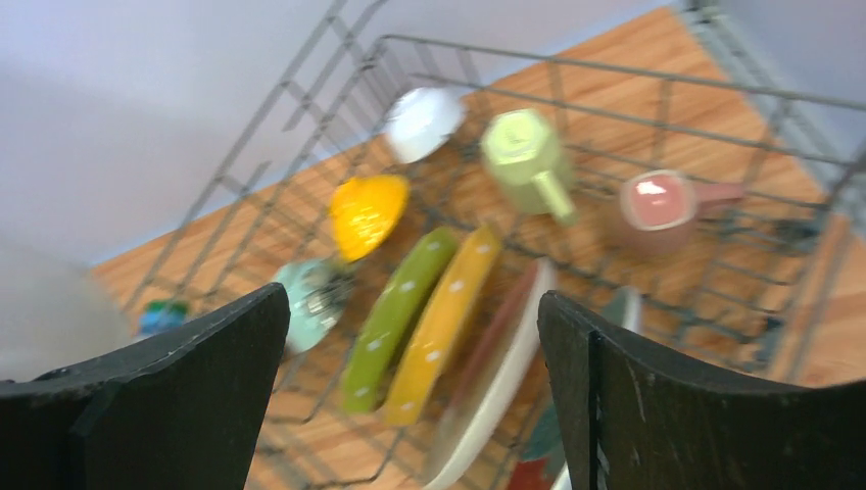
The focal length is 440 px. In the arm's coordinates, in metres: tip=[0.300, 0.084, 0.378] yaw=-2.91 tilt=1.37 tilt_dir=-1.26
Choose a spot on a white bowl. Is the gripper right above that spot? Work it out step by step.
White bowl: at (428, 112)
Spot straight below the gripper: (508, 373)
Offset right in the image ≈ -0.094 m
Offset up in the image ≈ 0.335 m
Image right, in the arm's axes = (cos(yaw), sin(yaw)) = (cos(-2.91), sin(-2.91)) = (-0.973, -0.230)
Image up, in the arm's axes = (-sin(yaw), cos(yaw)) = (0.230, -0.973)
Move = offset right * image right + offset up * image up = -0.094 * (-0.973, -0.230) + 0.335 * (0.230, -0.973) = (0.169, -0.304) m
New position = tip + move = (0.300, 0.084) + (0.169, -0.304) = (0.469, -0.220) m
Length of the move = sqrt(0.169^2 + (-0.304)^2) = 0.348 m
Lined up (within 0.02 m)? 0.348 >= 0.02, so no
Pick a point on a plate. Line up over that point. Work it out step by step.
Plate: at (434, 342)
Spot straight below the gripper: (508, 373)
Offset right in the image ≈ -0.053 m
Offset up in the image ≈ 0.027 m
Image right, in the arm's axes = (cos(yaw), sin(yaw)) = (cos(-2.91), sin(-2.91)) = (-0.973, -0.230)
Image up, in the arm's axes = (-sin(yaw), cos(yaw)) = (0.230, -0.973)
Move = offset right * image right + offset up * image up = -0.053 * (-0.973, -0.230) + 0.027 * (0.230, -0.973) = (0.058, -0.014) m
New position = tip + move = (0.300, 0.084) + (0.058, -0.014) = (0.358, 0.070) m
Length of the move = sqrt(0.058^2 + (-0.014)^2) = 0.060 m
Lined up already (within 0.02 m)? 0.060 >= 0.02, so no
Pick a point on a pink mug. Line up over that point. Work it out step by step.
Pink mug: at (663, 201)
Spot straight below the gripper: (508, 373)
Offset right in the image ≈ 0.122 m
Offset up in the image ≈ 0.140 m
Image right, in the arm's axes = (cos(yaw), sin(yaw)) = (cos(-2.91), sin(-2.91)) = (-0.973, -0.230)
Image up, in the arm's axes = (-sin(yaw), cos(yaw)) = (0.230, -0.973)
Move = offset right * image right + offset up * image up = 0.122 * (-0.973, -0.230) + 0.140 * (0.230, -0.973) = (-0.087, -0.164) m
New position = tip + move = (0.300, 0.084) + (-0.087, -0.164) = (0.213, -0.080) m
Length of the move = sqrt((-0.087)^2 + (-0.164)^2) = 0.186 m
Lined up already (within 0.02 m)? 0.186 >= 0.02, so no
